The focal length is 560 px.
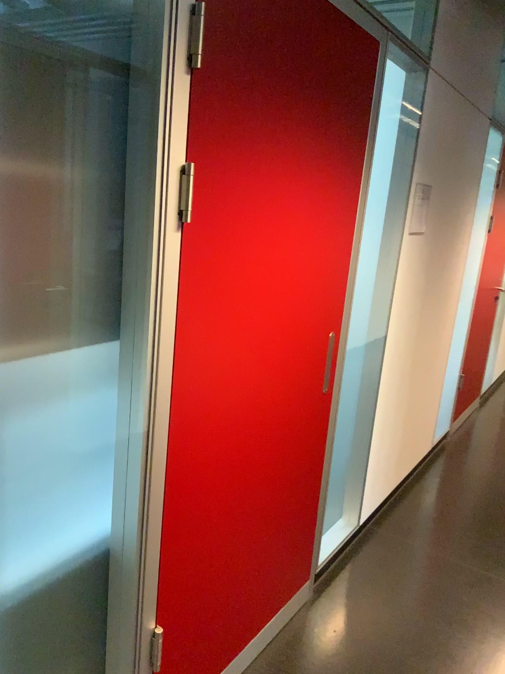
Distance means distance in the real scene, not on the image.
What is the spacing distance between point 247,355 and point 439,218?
1.75 meters

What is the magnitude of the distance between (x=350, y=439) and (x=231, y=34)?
1865mm

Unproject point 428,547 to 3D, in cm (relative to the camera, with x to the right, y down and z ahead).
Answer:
(86, 106, 273)

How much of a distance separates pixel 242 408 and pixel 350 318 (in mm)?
816

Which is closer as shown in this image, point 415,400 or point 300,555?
point 300,555

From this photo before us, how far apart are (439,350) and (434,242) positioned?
83 cm

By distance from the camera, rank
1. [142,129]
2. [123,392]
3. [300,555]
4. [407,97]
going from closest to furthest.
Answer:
[142,129]
[123,392]
[300,555]
[407,97]

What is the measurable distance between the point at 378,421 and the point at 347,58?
162cm

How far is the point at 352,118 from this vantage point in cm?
180

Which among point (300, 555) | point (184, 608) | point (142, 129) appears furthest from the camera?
point (300, 555)

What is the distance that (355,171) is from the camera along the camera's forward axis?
1.89 m

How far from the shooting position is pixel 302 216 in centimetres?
164

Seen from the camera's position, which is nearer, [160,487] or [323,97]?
[160,487]

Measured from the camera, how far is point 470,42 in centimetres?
275

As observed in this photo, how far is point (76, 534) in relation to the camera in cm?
126

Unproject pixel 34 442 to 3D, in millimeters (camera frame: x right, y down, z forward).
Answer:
(-431, 223, 1109)

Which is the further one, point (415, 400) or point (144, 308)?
point (415, 400)

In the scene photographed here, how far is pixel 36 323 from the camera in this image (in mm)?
1062

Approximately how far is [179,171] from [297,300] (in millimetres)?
681

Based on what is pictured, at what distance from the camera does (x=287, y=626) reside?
2129 millimetres

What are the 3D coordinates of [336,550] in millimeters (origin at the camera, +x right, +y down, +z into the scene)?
(398, 1030, 2613)

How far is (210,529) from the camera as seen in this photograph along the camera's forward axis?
5.14 ft

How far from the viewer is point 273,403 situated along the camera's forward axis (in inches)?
68.3
